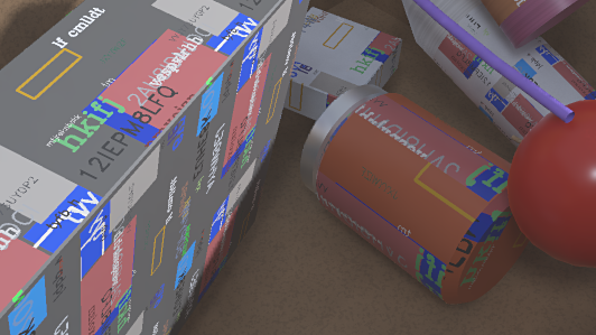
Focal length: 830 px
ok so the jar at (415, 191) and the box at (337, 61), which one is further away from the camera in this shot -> the box
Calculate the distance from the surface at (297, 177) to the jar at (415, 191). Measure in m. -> It's about 0.133m.
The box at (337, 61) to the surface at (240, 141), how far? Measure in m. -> It's about 0.187m.
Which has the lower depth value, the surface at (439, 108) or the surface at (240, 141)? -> The surface at (240, 141) is closer.
